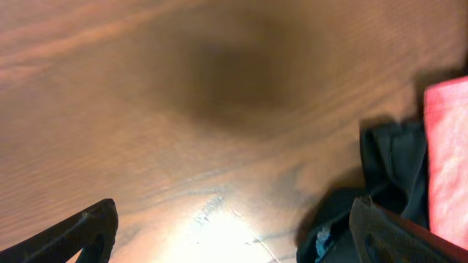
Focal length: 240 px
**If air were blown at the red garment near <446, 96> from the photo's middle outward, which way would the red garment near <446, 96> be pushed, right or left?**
right

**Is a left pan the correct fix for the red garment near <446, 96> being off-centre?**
no

